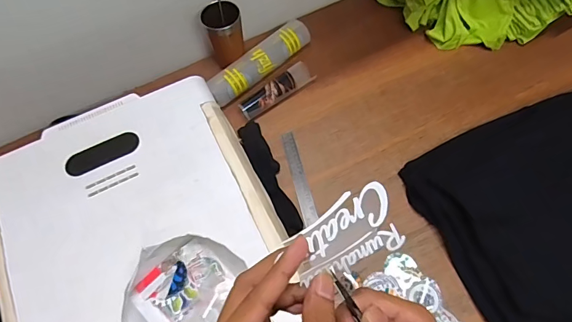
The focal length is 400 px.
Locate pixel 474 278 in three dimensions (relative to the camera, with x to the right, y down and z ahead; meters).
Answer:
(0.326, 0.203, 0.683)

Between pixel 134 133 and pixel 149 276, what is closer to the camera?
pixel 149 276

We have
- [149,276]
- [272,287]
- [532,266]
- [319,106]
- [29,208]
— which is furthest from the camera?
[319,106]

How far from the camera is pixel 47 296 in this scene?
1.836 feet

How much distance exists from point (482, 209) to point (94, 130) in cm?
68.9

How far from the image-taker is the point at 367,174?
797mm

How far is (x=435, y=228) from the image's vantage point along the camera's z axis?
2.420 feet

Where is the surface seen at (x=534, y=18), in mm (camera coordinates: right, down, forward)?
(554, -318, 880)

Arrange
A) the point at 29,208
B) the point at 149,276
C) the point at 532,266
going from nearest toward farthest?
the point at 149,276
the point at 29,208
the point at 532,266

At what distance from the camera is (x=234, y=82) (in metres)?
0.865

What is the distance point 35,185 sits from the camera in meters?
0.628

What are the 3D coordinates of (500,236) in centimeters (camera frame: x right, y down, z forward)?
(37.3, 13.2, 68.9)

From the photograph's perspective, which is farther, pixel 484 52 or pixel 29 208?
pixel 484 52

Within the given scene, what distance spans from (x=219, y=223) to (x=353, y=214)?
37.2 cm

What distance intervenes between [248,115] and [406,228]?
1.302ft

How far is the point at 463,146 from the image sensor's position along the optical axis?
765mm

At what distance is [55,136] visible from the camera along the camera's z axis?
0.663 metres

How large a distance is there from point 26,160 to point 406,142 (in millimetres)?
701

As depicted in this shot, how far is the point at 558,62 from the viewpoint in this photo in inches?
35.54

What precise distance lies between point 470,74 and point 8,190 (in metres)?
0.939

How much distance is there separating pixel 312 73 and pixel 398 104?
0.208m

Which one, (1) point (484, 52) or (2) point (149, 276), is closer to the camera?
(2) point (149, 276)

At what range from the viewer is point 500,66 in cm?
91.3
